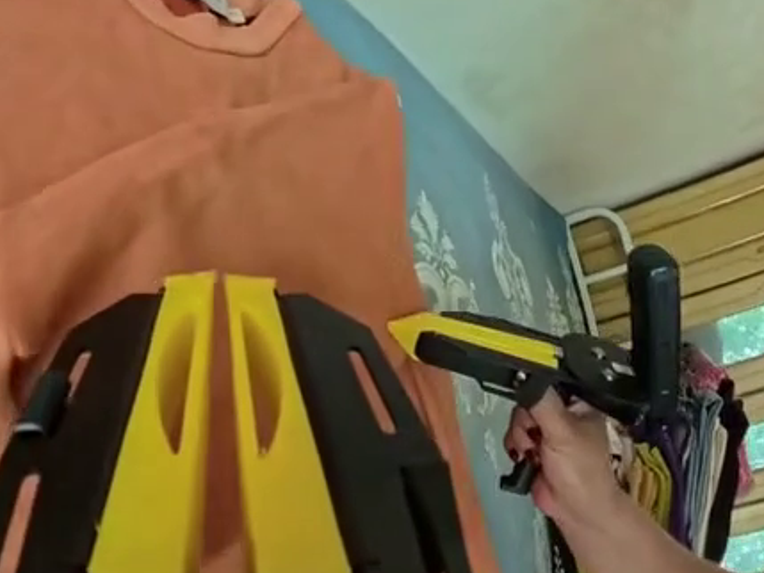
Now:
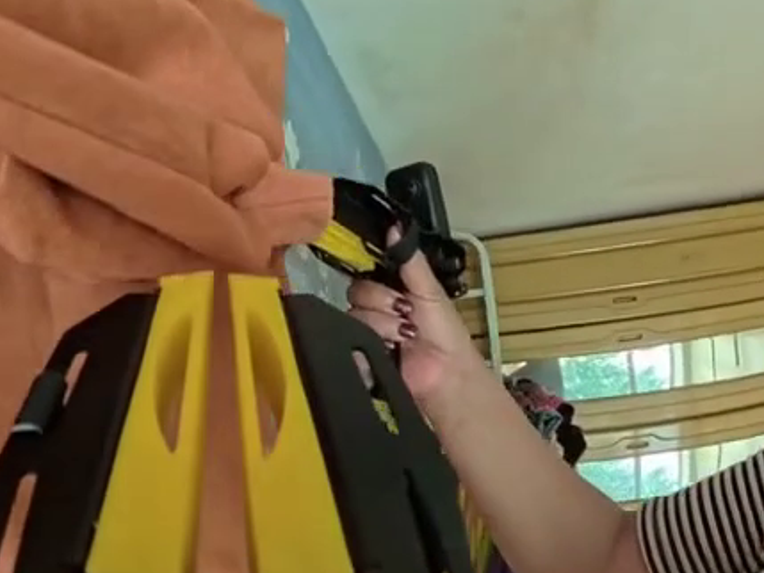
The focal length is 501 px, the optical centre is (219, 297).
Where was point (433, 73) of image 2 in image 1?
[540, 76]
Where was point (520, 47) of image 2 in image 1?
[618, 30]
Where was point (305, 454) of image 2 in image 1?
moved
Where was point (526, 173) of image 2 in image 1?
[649, 140]
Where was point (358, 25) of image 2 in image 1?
[459, 53]
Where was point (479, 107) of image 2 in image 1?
[591, 93]
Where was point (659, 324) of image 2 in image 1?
out of view
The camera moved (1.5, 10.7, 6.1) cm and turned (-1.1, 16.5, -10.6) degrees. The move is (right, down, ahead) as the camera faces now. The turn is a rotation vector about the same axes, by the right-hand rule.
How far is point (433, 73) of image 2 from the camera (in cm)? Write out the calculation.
Same point in image 1: (540, 76)
Lens distortion: too large to triangulate
Depth by eye ≈ 96.0 cm
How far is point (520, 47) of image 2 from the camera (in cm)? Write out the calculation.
Same point in image 1: (618, 30)
Lens distortion: too large to triangulate
Depth by eye ≈ 84.8 cm
